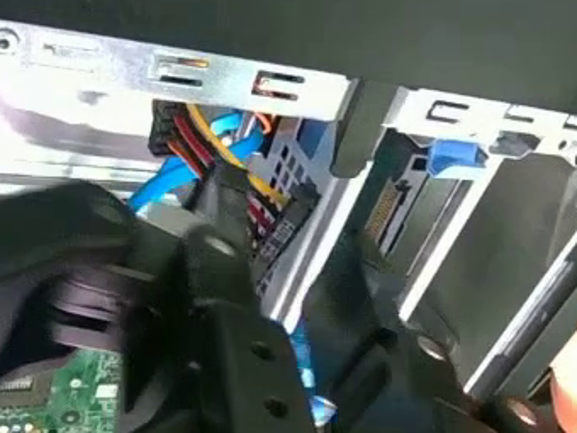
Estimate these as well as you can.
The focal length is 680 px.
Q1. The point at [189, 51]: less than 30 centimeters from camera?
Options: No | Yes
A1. Yes

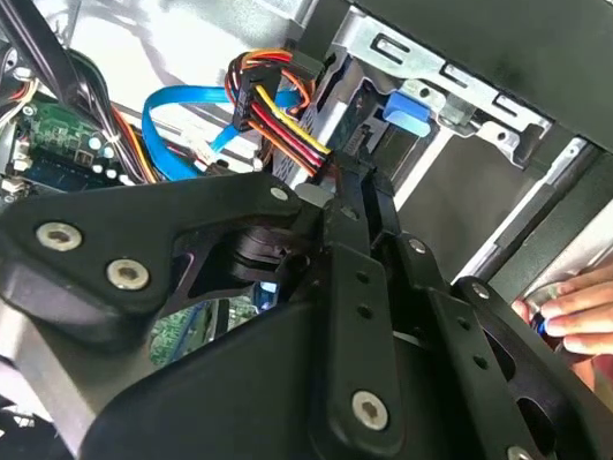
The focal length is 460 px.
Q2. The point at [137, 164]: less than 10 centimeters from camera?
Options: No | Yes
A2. No

